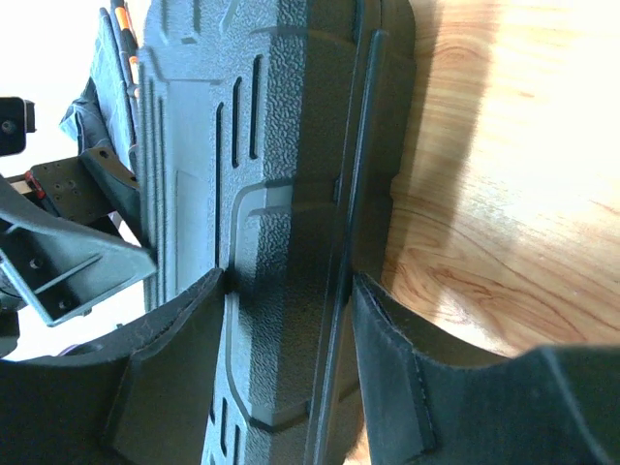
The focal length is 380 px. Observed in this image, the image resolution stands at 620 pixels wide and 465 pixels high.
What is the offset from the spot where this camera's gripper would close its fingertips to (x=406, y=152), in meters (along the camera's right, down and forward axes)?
(0.047, -0.051, 0.005)

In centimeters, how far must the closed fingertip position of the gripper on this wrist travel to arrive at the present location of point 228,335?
3.4

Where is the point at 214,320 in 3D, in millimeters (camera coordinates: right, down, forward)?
(-28, 27, 112)

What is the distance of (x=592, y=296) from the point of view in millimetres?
108

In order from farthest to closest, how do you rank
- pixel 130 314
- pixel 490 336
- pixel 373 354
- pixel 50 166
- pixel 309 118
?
pixel 130 314
pixel 50 166
pixel 490 336
pixel 309 118
pixel 373 354

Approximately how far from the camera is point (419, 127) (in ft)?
0.48

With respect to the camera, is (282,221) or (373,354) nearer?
(373,354)

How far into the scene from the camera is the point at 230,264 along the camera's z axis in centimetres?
14.1

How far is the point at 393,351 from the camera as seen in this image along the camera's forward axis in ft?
0.25

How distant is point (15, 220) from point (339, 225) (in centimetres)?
19.2

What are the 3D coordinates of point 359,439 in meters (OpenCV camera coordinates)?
(0.027, 0.108, 0.193)

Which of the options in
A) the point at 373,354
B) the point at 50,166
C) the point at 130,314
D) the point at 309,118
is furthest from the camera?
the point at 130,314

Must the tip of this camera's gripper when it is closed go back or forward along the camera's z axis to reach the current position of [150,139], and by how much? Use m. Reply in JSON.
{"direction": "forward", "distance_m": 0.041}

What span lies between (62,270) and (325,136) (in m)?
0.20

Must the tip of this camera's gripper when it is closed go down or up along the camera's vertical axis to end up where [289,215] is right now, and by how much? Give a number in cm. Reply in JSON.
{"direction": "up", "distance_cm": 2.4}

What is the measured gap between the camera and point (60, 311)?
227mm

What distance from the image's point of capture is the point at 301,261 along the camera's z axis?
4.99 inches

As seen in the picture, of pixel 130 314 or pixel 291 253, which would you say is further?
pixel 130 314

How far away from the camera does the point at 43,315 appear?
22.2 centimetres

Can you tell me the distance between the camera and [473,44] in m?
0.13

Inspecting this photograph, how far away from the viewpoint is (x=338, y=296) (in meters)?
0.14

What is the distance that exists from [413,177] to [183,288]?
12.3cm

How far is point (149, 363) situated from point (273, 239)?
6.1cm

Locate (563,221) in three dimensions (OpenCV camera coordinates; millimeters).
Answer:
(77, -3, 112)

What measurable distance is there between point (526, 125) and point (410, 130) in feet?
0.14

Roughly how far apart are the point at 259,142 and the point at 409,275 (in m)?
0.09
